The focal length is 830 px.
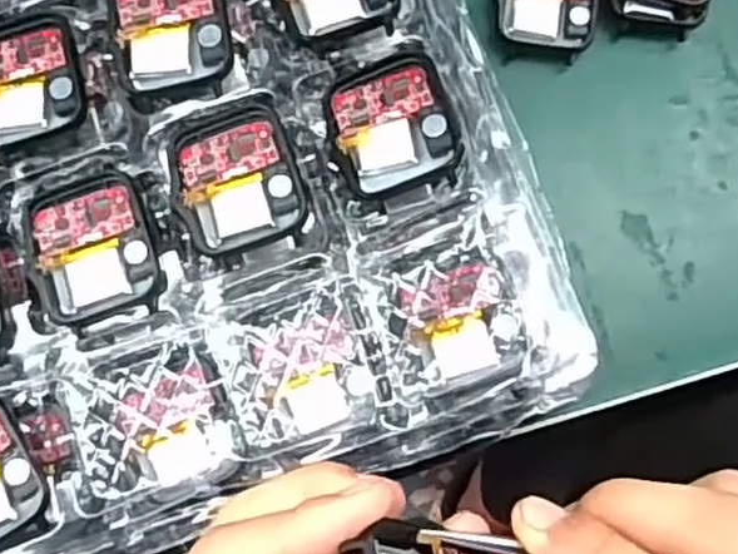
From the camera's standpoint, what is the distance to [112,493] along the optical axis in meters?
0.25

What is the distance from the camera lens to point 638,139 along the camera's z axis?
323mm

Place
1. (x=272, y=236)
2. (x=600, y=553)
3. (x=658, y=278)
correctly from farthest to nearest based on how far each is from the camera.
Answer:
1. (x=658, y=278)
2. (x=272, y=236)
3. (x=600, y=553)

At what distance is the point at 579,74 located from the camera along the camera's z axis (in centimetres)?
32.5

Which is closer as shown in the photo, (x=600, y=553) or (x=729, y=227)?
(x=600, y=553)

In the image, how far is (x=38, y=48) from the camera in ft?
0.85

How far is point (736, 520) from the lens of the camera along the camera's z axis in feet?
0.63

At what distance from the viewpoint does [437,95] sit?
9.97 inches

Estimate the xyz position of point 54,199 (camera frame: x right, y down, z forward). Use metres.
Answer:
(-0.099, -0.024, 0.253)

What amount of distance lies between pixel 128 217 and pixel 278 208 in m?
0.05

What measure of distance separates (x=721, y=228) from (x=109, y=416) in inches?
9.06

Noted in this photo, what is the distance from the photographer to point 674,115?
12.79 inches

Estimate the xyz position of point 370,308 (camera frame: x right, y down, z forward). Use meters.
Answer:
(0.000, 0.010, 0.255)

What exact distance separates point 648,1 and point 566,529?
0.21 meters

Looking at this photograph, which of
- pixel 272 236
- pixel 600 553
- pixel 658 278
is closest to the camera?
pixel 600 553

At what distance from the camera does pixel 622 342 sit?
316 mm

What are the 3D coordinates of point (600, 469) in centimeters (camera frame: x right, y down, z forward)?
(15.5, 12.9, 56.8)

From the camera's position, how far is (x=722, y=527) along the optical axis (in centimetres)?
19.3

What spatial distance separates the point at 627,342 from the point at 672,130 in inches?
3.28

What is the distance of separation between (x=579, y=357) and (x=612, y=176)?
9.4cm

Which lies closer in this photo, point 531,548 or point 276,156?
point 531,548

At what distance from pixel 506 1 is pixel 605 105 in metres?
0.06

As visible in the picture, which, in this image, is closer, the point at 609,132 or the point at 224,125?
the point at 224,125
